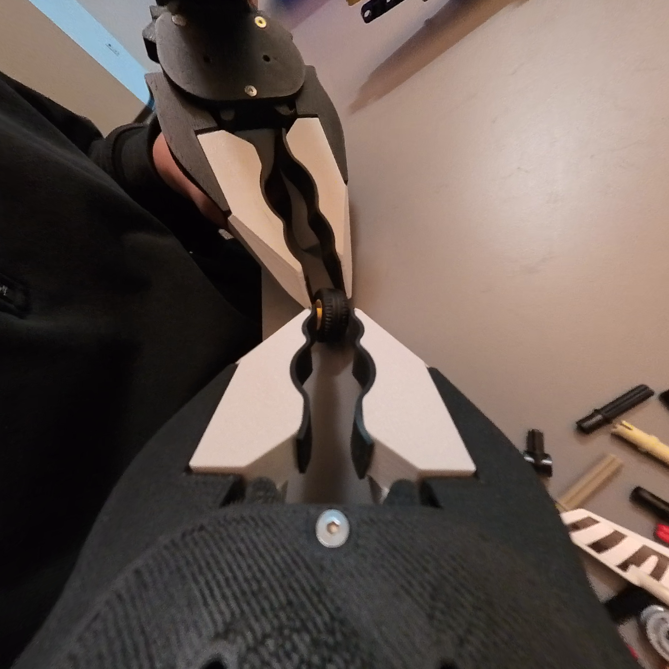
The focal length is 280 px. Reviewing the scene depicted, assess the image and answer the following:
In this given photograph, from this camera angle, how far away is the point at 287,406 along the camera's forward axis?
7.9 centimetres

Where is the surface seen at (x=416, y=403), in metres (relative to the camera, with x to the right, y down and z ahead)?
(0.023, 0.020, 0.080)

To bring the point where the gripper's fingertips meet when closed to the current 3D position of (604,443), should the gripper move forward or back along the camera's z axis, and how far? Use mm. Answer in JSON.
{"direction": "back", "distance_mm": 56}

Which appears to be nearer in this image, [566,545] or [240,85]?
[566,545]

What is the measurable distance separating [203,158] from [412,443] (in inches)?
6.06

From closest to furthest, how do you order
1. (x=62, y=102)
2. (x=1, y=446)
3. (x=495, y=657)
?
(x=495, y=657) → (x=1, y=446) → (x=62, y=102)

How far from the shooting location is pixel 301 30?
0.30 m

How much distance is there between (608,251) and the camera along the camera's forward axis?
0.11m

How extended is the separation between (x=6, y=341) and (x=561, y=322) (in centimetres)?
24.9

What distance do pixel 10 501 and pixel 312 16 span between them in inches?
18.08

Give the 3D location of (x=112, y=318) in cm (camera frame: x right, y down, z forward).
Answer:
(-13.9, -1.0, 17.6)

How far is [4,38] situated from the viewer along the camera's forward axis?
2374 millimetres

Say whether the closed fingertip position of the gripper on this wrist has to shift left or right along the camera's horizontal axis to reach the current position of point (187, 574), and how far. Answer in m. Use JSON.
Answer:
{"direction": "left", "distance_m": 0.023}

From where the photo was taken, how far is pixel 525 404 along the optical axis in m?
0.11

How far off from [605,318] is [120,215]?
283 mm

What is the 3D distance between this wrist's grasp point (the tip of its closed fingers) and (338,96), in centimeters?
20.0

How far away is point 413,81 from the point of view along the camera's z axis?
0.633 feet

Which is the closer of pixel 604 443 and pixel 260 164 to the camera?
pixel 604 443

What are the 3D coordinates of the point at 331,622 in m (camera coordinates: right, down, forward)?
(0.000, 0.041, 0.040)

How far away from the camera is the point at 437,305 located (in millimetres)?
141

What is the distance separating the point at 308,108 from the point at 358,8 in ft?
0.66

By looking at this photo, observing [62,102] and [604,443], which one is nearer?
[604,443]

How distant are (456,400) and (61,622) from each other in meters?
0.09

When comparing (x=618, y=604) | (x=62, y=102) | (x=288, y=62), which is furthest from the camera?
(x=62, y=102)

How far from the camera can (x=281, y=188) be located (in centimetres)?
19.1

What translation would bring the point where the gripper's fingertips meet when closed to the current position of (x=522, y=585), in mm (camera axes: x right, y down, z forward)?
(29, 53, -109)

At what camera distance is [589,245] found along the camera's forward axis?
115 millimetres
